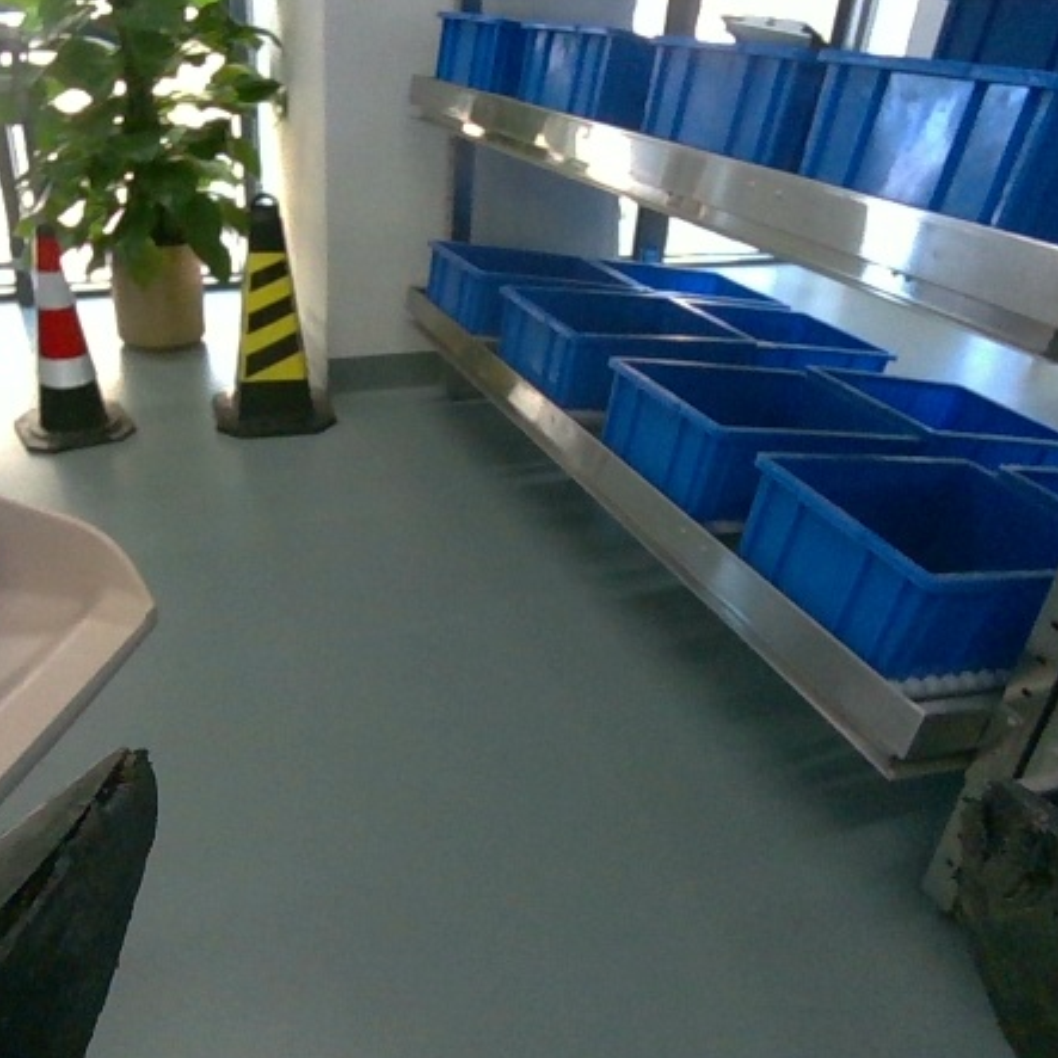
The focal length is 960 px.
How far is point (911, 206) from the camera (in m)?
1.080
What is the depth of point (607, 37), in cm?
168.9
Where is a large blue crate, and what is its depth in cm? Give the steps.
Position in the image: (564, 333)
Edges: (500, 343), (748, 359)
Size in pixels = sqrt((748 - 500)^2 + (359 - 343)^2) = 249 px
True size ≈ 55.1 cm
Depth = focal length * true size / size in pixels = 960 * 55.1 / 249 = 212.4 cm
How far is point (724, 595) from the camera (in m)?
1.498
